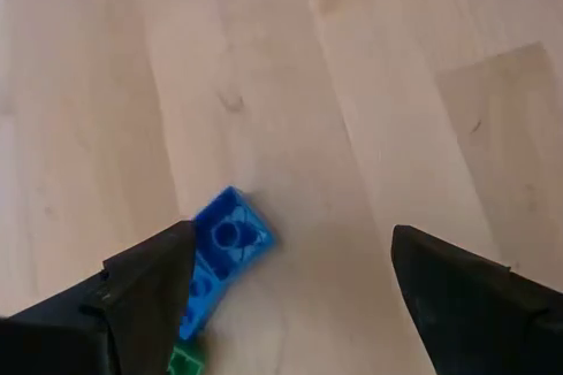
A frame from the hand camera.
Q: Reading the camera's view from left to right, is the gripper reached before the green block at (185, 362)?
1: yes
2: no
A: 2
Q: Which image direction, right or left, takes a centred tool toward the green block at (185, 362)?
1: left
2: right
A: 1
